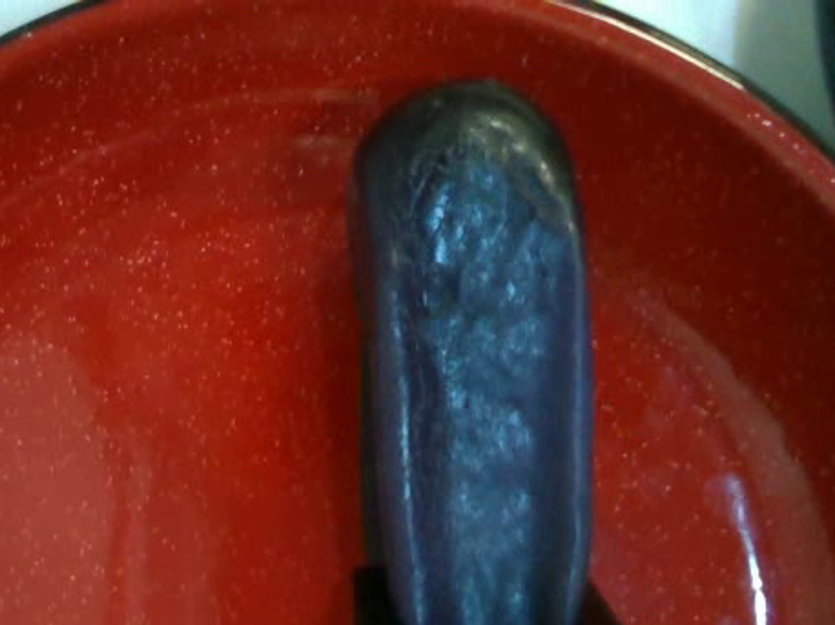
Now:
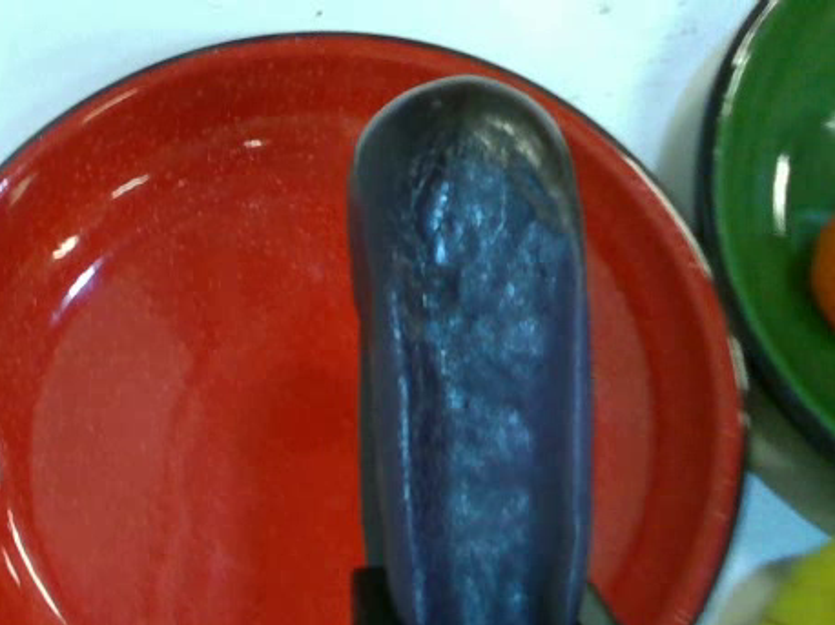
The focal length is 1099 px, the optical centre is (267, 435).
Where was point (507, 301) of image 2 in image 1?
moved
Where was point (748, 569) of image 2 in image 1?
out of view
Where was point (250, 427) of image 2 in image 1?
[222, 620]
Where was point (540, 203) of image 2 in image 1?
moved
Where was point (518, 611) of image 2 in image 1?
moved
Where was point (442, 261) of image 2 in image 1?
moved
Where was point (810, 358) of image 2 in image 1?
out of view
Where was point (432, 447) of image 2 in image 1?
moved
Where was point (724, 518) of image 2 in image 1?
out of view
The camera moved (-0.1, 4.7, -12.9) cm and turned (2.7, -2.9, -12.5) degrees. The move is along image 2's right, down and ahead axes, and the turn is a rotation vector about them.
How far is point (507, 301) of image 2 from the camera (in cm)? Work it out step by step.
Match in image 1: it moved, so can't triangulate
Depth ≈ 15.1 cm
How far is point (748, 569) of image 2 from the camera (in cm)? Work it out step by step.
Match in image 1: out of view, so can't triangulate
Depth ≈ 31.7 cm
